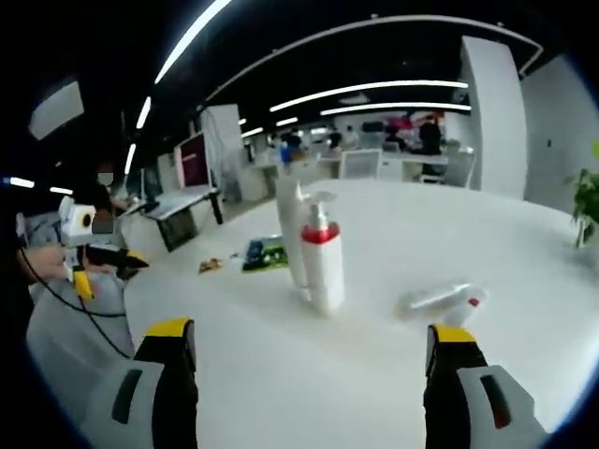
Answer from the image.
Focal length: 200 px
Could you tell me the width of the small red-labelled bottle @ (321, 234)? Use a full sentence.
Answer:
Edge to edge, the small red-labelled bottle @ (321, 234) spans 1.8 inches.
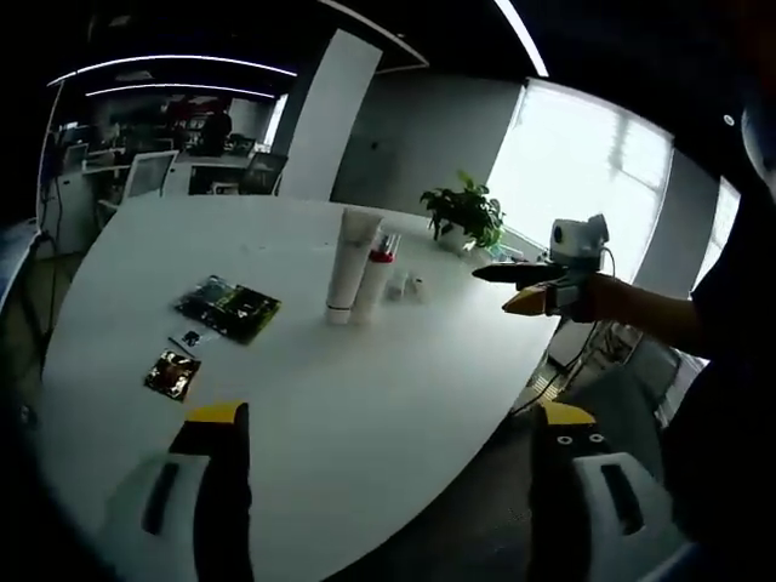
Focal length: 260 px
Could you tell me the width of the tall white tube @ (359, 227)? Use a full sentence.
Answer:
Edge to edge, the tall white tube @ (359, 227) spans 1.7 inches.
